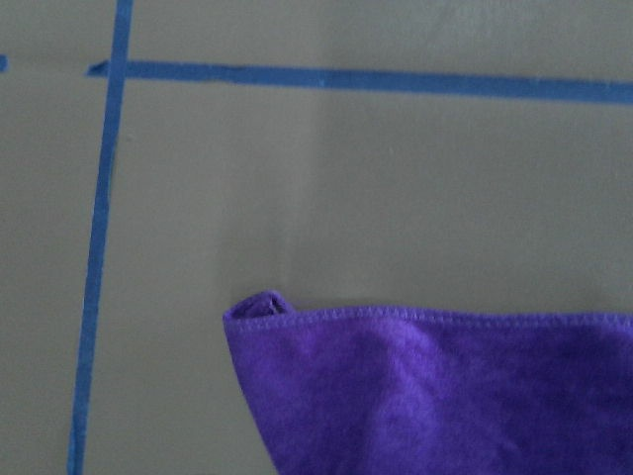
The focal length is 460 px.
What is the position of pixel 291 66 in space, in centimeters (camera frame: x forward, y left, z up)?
(22.8, 1.3, 8.4)

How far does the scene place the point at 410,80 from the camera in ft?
0.710

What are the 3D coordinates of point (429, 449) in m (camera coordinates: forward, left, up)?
(0.205, -0.050, -0.096)

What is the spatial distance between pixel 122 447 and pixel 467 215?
0.218 meters

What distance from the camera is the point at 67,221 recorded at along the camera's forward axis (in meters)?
0.254

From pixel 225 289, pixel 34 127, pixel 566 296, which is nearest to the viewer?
pixel 566 296

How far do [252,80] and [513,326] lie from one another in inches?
6.77

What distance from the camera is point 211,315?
0.237 m

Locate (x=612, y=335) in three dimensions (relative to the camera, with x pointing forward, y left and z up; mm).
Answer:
(196, -126, -43)

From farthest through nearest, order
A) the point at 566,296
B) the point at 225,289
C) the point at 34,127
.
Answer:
the point at 34,127
the point at 225,289
the point at 566,296

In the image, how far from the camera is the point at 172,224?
0.790ft

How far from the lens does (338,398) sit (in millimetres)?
214

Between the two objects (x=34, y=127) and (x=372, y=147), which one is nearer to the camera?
(x=372, y=147)

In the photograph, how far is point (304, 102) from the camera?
226mm

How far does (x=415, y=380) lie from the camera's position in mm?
209

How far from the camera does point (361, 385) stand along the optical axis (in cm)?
21.2

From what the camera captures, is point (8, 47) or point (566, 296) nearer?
point (566, 296)

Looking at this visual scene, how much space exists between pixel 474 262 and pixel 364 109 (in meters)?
0.089

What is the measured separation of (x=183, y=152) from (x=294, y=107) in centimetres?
6.3

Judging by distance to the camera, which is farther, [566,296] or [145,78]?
[145,78]

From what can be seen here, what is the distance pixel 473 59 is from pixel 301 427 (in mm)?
191

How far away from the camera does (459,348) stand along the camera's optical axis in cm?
21.0

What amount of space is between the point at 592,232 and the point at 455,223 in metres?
0.059
